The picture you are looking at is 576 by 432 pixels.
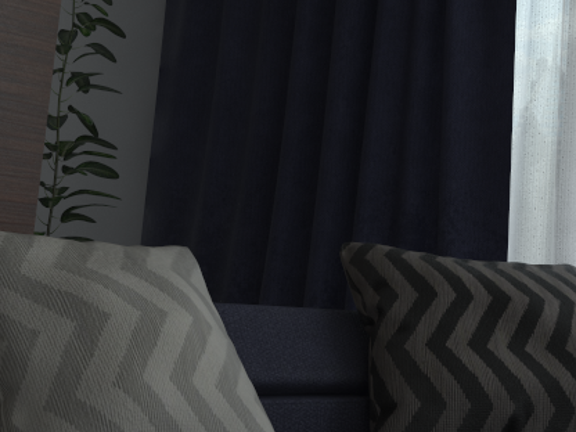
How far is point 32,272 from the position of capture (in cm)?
177

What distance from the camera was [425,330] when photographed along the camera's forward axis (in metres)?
2.40

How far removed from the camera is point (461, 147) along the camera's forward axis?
3.61 metres

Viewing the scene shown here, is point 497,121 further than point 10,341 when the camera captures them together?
Yes

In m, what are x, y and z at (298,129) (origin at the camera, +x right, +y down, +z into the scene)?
(0.03, -0.29, 4.06)

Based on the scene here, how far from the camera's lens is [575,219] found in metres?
3.40

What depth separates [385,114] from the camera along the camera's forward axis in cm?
381

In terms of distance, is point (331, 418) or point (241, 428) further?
point (331, 418)

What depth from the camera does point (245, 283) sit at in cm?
420

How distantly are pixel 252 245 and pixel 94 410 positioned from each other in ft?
8.37

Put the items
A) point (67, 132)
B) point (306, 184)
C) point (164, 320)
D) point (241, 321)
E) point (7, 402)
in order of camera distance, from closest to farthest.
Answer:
point (7, 402) < point (164, 320) < point (241, 321) < point (306, 184) < point (67, 132)

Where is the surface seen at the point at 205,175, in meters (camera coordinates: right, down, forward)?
(-0.29, -0.15, 4.35)

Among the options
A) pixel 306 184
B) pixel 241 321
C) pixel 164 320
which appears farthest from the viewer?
pixel 306 184

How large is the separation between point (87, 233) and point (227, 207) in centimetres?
53

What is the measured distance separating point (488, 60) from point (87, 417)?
88.6 inches

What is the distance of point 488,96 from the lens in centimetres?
359

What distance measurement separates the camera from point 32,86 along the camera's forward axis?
3.02 m

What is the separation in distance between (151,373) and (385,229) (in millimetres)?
2140

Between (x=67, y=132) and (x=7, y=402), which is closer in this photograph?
(x=7, y=402)

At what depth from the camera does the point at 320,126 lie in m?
4.08

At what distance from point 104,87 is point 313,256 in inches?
33.3

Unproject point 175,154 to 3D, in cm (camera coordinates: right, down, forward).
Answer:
(-41, -23, 450)

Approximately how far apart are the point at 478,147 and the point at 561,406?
1.35 metres
